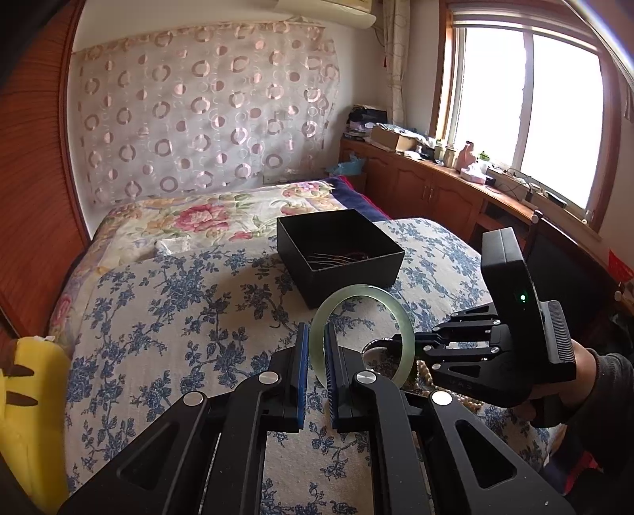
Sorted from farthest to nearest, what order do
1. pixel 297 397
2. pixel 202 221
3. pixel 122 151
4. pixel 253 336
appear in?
pixel 122 151 → pixel 202 221 → pixel 253 336 → pixel 297 397

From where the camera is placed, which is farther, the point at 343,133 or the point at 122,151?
the point at 343,133

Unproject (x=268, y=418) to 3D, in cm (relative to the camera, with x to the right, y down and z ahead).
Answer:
(-1.5, 4.7, 6.5)

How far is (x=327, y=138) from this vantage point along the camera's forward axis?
2046mm

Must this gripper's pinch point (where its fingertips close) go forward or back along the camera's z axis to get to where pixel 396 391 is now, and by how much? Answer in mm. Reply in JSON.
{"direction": "back", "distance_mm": 59}

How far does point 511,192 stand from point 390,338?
1588 mm

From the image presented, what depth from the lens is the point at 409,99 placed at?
1691 mm

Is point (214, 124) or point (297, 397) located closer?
point (297, 397)

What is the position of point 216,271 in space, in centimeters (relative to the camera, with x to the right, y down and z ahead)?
(-13.8, 0.2, 31.8)

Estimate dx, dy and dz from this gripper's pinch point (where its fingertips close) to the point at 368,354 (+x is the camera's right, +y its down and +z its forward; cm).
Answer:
(5.3, 5.1, 10.2)

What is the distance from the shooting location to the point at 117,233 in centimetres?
81.5

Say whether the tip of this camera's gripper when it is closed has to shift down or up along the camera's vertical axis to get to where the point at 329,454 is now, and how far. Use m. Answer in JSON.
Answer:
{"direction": "down", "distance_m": 0.111}

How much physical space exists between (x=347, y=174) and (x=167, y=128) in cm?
151.7

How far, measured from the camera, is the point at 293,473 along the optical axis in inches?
5.37

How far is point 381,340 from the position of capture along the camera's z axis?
242 millimetres

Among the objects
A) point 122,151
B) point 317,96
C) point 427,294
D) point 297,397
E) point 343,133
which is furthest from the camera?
point 343,133

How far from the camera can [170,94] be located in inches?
48.94

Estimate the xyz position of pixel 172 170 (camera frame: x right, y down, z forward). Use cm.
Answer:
(-117.4, -80.8, 161.7)

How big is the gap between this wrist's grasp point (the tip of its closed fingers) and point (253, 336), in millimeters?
132

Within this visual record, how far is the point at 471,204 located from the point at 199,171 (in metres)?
1.997

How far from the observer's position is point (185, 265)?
12.61 inches

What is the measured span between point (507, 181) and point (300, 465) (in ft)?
5.814

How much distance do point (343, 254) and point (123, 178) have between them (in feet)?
6.762

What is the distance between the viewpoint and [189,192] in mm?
1799

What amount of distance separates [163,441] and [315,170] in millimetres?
2329

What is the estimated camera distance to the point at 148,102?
1.186m

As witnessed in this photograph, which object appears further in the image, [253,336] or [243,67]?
[243,67]
